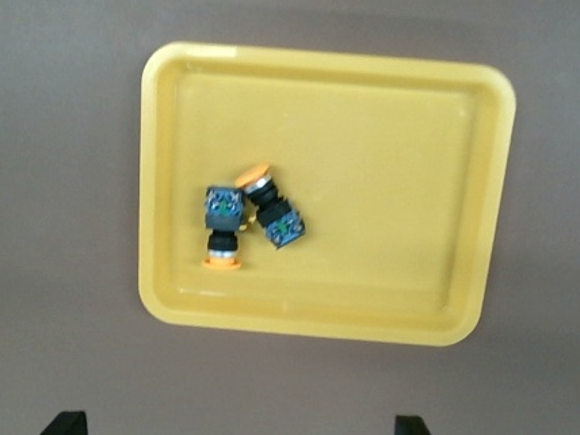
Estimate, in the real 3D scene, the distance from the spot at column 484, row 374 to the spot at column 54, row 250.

46.6 centimetres

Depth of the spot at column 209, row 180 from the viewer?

51.6 centimetres

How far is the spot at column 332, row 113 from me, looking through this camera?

50.1 centimetres

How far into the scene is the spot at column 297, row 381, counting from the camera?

55.4 centimetres

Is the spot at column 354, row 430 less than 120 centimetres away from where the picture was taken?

yep

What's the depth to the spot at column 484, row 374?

54.7 centimetres

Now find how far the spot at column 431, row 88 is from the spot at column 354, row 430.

36.3 centimetres

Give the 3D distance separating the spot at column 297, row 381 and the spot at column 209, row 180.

23.1 centimetres

